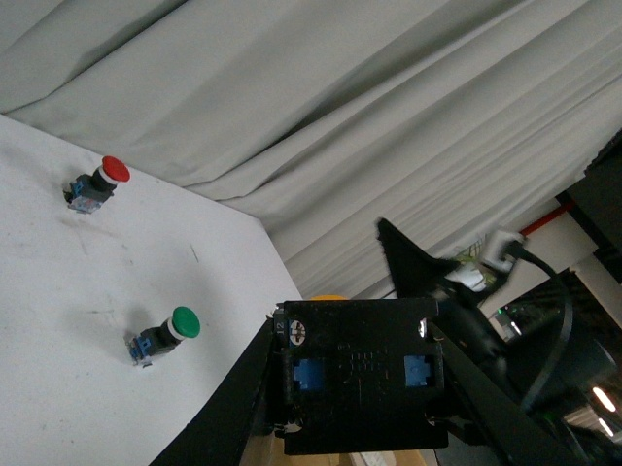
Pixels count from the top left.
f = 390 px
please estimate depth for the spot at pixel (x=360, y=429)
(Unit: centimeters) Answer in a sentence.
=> The estimated depth of the spot at pixel (x=360, y=429) from the camera is 7.8 cm.
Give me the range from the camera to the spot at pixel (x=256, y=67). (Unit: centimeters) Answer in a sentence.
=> From where the picture was taken, the spot at pixel (x=256, y=67) is about 55.9 cm away.
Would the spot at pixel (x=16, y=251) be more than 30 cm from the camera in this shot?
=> yes
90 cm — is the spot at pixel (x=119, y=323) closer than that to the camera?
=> yes
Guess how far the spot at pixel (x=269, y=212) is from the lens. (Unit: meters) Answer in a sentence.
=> Looking through the camera, the spot at pixel (x=269, y=212) is about 0.988 m away.
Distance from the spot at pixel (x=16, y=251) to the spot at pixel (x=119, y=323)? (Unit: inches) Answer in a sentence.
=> Between the spot at pixel (x=119, y=323) and the spot at pixel (x=16, y=251), the distance is 4.9 in.
